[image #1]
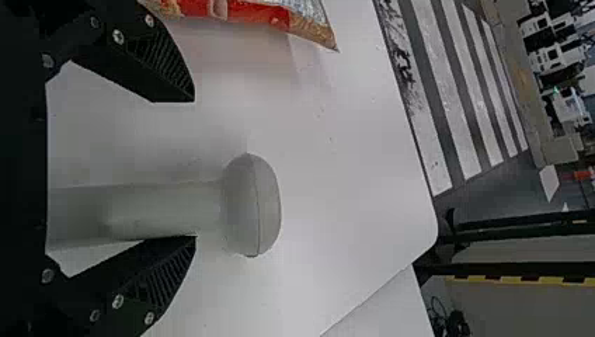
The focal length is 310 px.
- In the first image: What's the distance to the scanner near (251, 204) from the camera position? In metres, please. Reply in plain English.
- 0.18 metres from the camera.
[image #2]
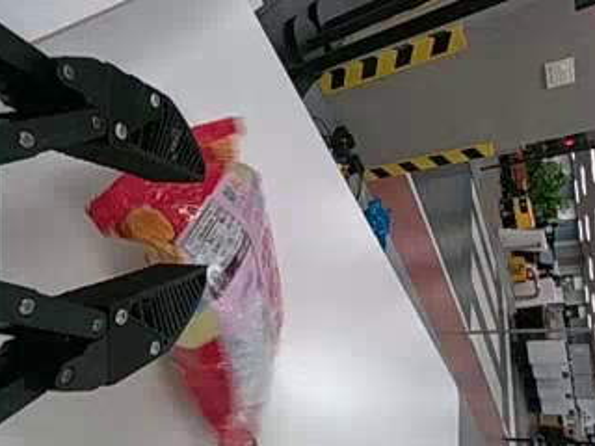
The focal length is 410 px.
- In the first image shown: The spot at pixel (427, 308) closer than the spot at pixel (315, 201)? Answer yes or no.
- No.
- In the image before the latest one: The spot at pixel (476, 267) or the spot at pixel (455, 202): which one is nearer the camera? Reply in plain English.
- The spot at pixel (476, 267), it seems.
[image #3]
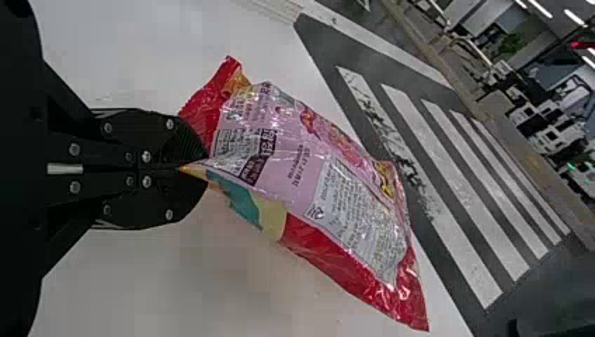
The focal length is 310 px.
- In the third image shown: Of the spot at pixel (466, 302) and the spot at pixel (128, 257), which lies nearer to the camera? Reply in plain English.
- The spot at pixel (128, 257) is closer.
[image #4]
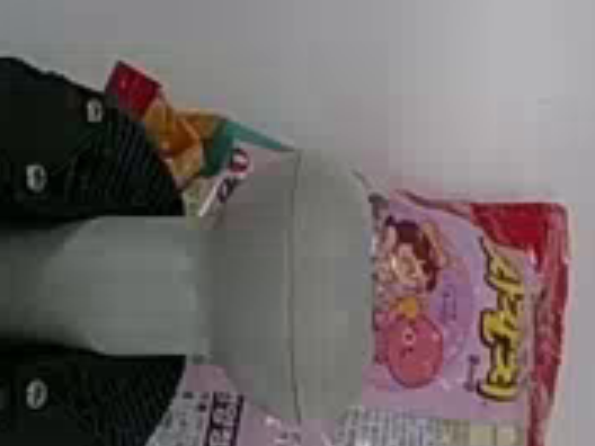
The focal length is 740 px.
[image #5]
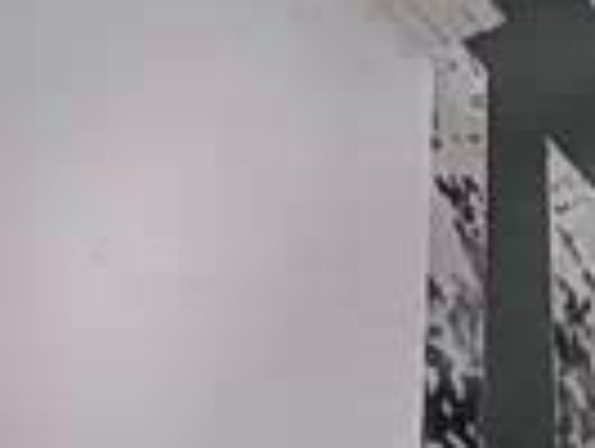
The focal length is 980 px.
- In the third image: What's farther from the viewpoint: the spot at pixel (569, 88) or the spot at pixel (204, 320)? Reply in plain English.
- The farther one is the spot at pixel (569, 88).
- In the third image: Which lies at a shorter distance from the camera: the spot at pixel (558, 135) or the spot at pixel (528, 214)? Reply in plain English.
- The spot at pixel (528, 214) is closest.
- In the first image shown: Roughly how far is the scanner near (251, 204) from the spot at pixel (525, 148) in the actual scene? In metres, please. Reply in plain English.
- Close to 5.98 metres.
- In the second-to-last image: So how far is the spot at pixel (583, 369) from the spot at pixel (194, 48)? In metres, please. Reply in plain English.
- Just about 0.25 metres.
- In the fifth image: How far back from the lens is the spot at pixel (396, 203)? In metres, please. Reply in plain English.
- It's 0.48 metres away.
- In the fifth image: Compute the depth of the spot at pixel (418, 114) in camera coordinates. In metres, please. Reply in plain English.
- Close to 0.52 metres.
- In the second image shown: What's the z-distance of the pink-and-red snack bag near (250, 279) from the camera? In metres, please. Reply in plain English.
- Estimated at 0.33 metres.
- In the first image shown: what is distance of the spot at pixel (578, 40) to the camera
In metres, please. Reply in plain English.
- Approximately 7.16 metres.
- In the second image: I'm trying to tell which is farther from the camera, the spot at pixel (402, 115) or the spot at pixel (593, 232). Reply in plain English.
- The spot at pixel (593, 232) is the more distant one.
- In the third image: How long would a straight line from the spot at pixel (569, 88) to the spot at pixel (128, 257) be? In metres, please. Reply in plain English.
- 11.95 metres or so.
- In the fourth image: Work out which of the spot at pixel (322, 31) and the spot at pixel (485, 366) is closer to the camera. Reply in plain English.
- The spot at pixel (485, 366) is in front.
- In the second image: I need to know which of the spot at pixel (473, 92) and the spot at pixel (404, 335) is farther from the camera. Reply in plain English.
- I'd go with the spot at pixel (473, 92).
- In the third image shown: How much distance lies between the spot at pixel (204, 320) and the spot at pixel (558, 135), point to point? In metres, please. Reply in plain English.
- Close to 9.08 metres.
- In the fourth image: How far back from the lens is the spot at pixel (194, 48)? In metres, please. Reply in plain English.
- 0.31 metres from the camera.
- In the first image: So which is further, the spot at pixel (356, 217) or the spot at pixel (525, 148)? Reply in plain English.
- The spot at pixel (525, 148) is the more distant one.
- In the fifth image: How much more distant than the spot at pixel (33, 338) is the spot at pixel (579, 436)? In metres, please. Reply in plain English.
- Approximately 2.16 metres.
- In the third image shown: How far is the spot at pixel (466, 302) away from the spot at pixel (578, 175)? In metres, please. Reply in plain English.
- They're about 7.08 metres apart.
